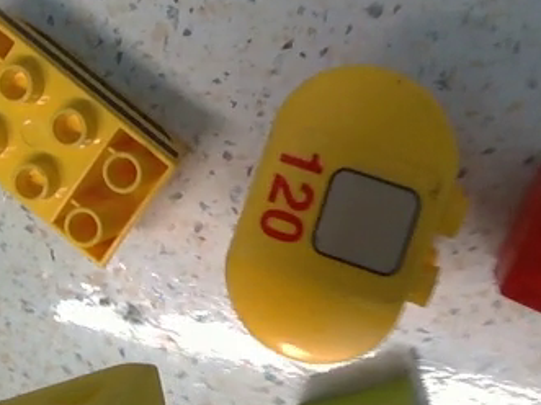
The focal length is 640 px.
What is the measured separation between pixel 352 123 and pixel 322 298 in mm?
36

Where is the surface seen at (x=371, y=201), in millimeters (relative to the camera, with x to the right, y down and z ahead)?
(20, 0, 127)

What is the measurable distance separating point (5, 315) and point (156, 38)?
88mm

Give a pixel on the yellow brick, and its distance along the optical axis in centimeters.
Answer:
(38, 129), 15.5 centimeters

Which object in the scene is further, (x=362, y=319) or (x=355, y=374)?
(x=355, y=374)

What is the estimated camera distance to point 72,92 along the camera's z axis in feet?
0.498

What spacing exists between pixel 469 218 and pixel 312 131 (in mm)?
51

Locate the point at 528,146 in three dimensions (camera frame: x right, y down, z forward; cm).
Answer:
(6.2, -1.3, 14.7)

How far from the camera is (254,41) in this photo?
159 millimetres

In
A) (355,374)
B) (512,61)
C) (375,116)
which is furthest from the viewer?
(355,374)

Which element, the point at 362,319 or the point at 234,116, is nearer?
the point at 362,319

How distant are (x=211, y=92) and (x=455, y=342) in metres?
0.088

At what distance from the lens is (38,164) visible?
0.155 metres

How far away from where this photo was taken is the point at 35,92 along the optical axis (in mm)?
151

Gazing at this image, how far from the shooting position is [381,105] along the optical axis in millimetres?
123

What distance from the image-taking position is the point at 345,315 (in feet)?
0.433

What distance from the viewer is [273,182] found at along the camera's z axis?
13.1cm

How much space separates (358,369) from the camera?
16.7cm
